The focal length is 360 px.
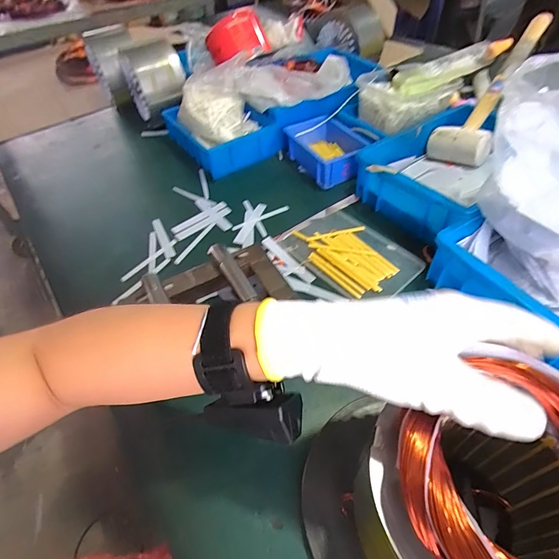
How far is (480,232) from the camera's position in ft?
1.483

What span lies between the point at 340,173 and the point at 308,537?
19.58 inches

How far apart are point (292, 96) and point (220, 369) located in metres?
0.550

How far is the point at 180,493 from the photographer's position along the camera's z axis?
0.344 metres

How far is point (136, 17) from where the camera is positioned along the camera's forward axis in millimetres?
1474

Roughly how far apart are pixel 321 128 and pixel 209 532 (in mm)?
627

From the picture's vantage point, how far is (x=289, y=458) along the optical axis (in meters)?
0.348

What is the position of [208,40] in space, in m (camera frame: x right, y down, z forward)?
(-0.150, -0.501, 0.752)

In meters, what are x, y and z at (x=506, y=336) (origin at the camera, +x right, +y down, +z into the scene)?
(0.133, 0.034, 0.211)

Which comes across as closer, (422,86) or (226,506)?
(226,506)

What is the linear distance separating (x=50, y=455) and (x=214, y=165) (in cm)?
111.7

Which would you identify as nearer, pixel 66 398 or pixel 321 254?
pixel 66 398

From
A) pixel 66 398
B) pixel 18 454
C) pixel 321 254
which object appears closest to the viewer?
pixel 66 398

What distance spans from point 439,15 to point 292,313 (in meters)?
2.132

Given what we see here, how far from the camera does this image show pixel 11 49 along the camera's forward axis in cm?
116.0

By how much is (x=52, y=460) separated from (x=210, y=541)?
3.631 feet

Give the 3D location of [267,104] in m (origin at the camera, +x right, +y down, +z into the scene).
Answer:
(-0.022, -0.312, 0.640)

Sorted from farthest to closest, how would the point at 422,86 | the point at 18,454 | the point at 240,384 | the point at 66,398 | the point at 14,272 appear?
the point at 14,272, the point at 18,454, the point at 422,86, the point at 66,398, the point at 240,384

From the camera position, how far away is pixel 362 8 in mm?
851

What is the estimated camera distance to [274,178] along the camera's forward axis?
0.640 meters

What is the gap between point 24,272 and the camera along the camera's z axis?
177.7cm

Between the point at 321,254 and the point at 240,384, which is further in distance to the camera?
the point at 321,254

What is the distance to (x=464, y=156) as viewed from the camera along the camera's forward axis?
0.573m
